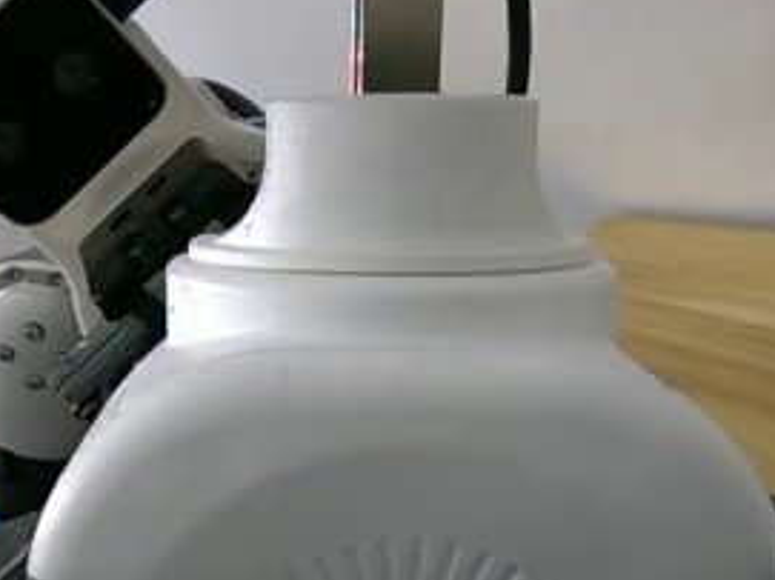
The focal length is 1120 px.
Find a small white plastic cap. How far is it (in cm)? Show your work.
Location: (381, 184)
Endpoints: (393, 95), (393, 272)
Size in pixels = 272 - 95 = 177 px
Physical size ≈ 1.3 cm
Depth = focal length * physical size / size in pixels = 1120 * 1.3 / 177 = 8.2 cm
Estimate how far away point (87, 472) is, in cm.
8.1
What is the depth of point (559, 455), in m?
0.077
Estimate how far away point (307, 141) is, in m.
0.085
